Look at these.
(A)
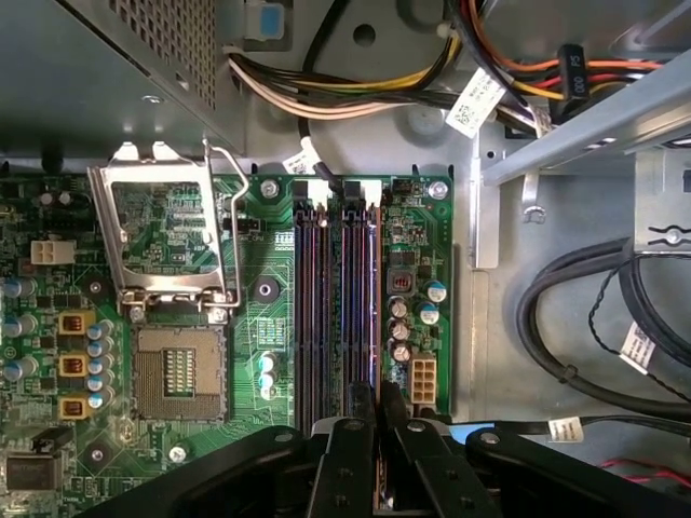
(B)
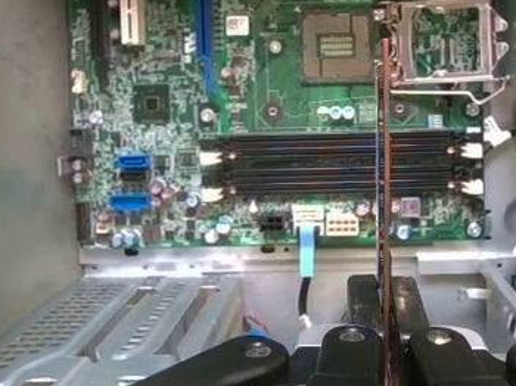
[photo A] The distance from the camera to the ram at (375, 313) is 176 mm.
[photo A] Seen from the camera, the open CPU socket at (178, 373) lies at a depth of 187 mm.
